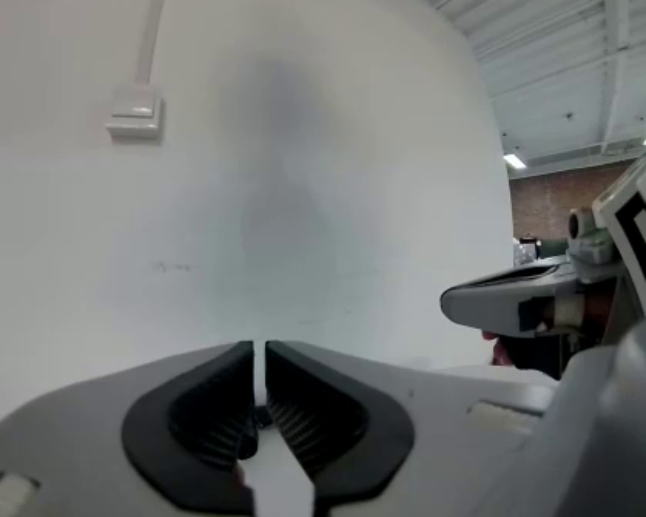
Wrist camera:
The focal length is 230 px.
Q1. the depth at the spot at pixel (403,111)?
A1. About 67.5 centimetres.

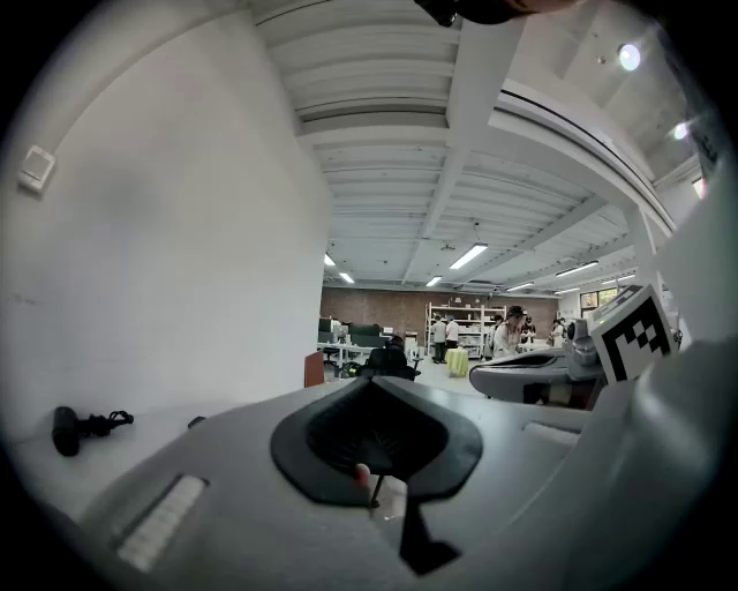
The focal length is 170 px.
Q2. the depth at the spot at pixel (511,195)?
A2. About 156.4 centimetres.

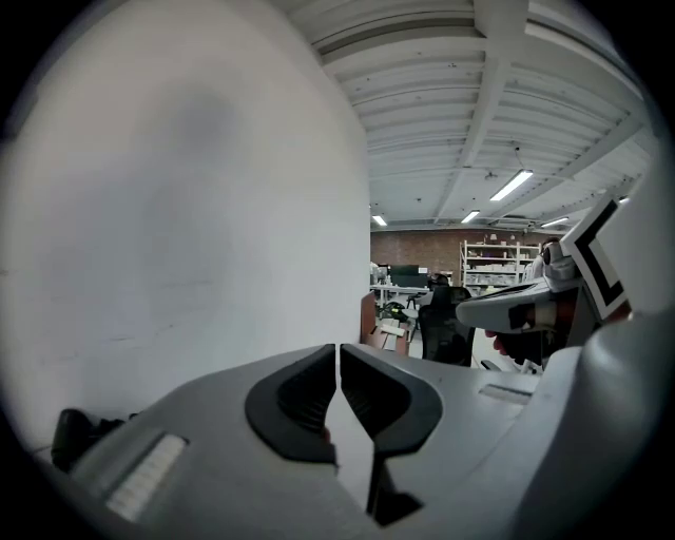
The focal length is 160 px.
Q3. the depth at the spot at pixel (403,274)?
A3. About 341.5 centimetres.

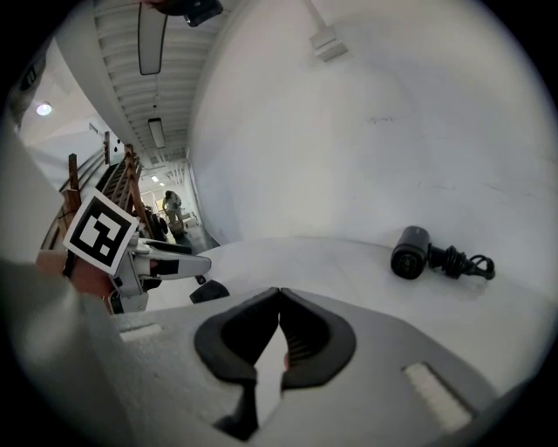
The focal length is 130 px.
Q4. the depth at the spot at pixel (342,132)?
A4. About 29.1 centimetres.

